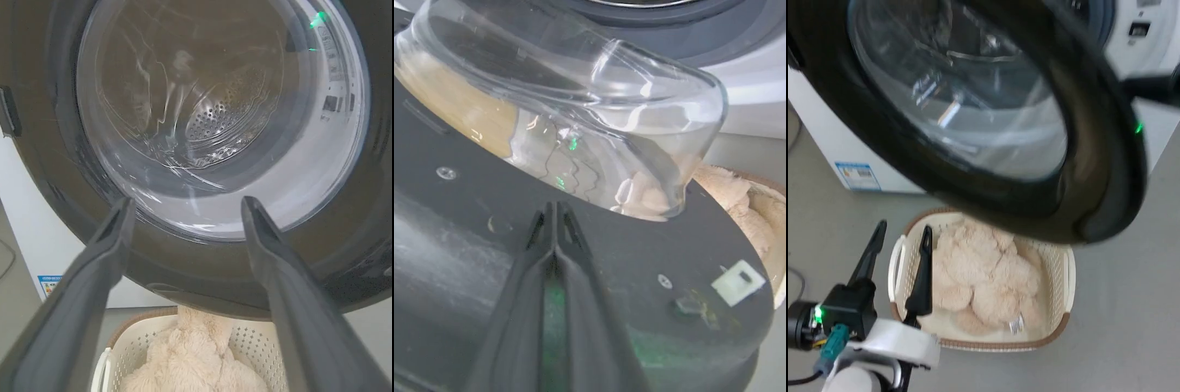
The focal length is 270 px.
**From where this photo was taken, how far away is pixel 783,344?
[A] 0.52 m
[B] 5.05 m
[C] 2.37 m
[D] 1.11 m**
A

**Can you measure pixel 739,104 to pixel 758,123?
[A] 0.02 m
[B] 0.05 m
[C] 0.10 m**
C

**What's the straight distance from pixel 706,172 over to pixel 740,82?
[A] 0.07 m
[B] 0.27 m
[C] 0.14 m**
C

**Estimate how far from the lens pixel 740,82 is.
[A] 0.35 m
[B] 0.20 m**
A

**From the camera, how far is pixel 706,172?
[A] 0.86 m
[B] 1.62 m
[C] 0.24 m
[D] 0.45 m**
D

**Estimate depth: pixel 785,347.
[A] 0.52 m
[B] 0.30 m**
A

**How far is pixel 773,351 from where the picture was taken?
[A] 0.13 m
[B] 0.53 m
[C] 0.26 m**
B

